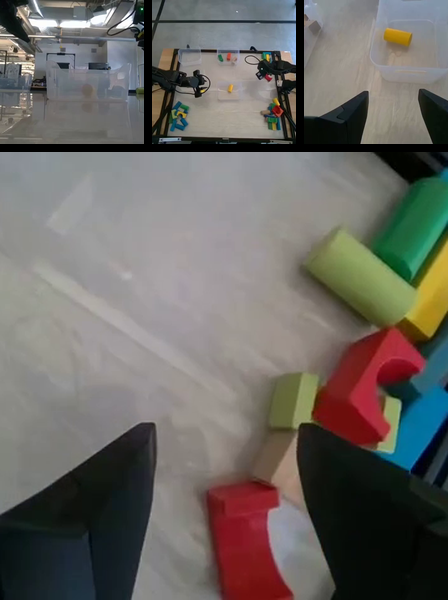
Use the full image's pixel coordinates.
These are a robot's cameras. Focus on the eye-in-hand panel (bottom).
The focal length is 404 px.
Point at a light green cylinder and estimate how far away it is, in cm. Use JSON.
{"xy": [360, 274], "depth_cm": 22.3}
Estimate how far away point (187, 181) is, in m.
0.23
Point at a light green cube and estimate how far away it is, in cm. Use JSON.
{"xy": [294, 399], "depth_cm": 21.4}
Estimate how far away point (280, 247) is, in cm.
24.4
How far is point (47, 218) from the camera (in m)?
0.22
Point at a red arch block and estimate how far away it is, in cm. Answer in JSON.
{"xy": [244, 533], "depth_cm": 21.4}
